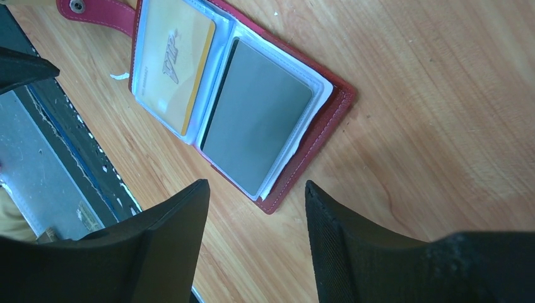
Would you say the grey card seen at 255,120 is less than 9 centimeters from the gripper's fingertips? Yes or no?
yes
